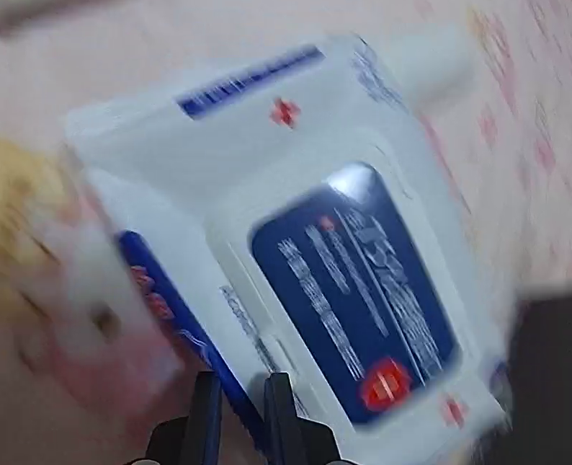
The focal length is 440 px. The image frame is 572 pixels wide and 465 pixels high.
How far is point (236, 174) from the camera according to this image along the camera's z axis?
5.15 inches

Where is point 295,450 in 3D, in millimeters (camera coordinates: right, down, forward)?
(3, 47, 87)

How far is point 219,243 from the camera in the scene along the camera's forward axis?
0.411ft

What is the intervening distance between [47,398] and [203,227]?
6.3 cm

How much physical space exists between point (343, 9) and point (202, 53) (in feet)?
0.280

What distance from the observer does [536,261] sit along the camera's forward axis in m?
0.381

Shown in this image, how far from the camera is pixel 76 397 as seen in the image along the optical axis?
0.095m

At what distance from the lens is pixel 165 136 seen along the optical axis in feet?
0.386

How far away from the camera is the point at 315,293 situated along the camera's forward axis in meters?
0.139

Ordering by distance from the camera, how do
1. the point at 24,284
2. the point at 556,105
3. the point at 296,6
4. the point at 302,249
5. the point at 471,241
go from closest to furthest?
the point at 24,284 → the point at 302,249 → the point at 296,6 → the point at 471,241 → the point at 556,105

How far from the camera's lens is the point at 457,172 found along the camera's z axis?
0.237 metres

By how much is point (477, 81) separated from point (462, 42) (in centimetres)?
2.9

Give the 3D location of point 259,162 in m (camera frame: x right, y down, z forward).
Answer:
(-0.008, -0.021, 0.134)

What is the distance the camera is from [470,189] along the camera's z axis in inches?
9.74

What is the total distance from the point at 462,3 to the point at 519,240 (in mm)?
187

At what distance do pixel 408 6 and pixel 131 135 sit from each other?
18.9 centimetres

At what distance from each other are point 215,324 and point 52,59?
84 millimetres

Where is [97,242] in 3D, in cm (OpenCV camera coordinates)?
(-4.7, 0.2, 10.3)

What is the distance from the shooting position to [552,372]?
28.9 centimetres

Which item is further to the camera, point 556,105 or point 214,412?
point 556,105

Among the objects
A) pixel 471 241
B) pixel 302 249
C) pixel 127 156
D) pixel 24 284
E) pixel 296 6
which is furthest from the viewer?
pixel 471 241

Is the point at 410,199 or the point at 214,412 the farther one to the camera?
the point at 410,199

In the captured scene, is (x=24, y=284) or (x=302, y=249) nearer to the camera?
(x=24, y=284)
